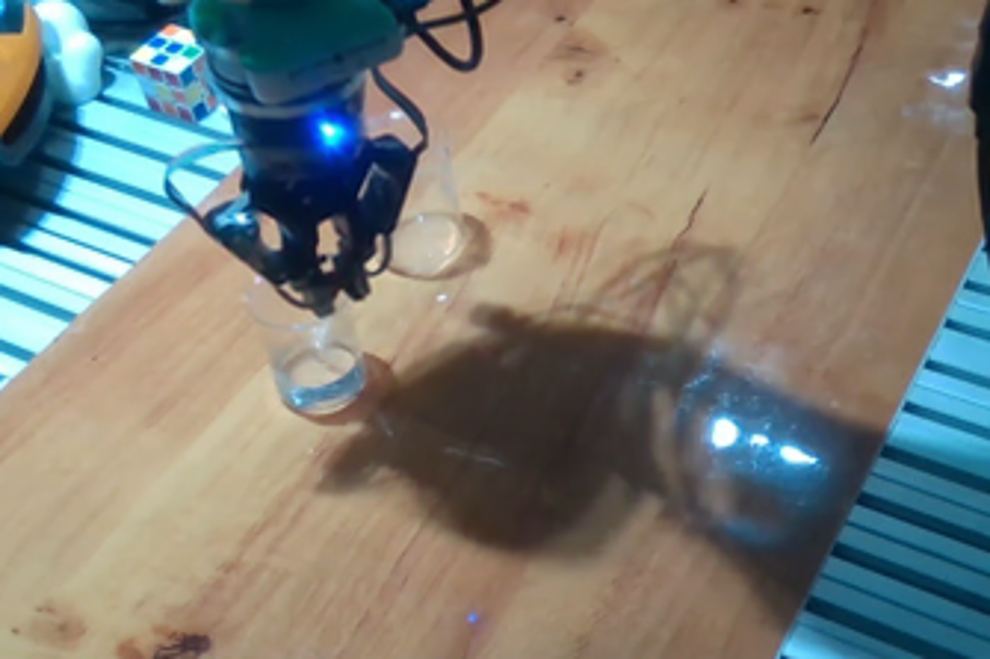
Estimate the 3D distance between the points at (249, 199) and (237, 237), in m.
0.02
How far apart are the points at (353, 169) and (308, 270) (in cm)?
7.2
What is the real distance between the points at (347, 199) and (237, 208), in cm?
6.4
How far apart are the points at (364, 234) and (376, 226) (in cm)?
1.0
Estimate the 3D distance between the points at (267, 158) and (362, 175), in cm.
7.6
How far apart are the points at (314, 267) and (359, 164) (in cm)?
7.4
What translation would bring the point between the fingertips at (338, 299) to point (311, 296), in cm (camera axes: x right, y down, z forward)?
-1.1, -0.1, -2.4
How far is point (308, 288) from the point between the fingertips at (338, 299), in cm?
3.3
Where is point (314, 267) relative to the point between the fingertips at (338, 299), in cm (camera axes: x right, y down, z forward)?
-0.4, -1.8, -4.6
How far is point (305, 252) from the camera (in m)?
0.84
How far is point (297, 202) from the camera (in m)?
0.80
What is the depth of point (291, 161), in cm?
76.3
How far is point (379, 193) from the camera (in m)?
0.86
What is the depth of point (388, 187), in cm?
85.1
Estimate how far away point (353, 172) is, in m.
0.82
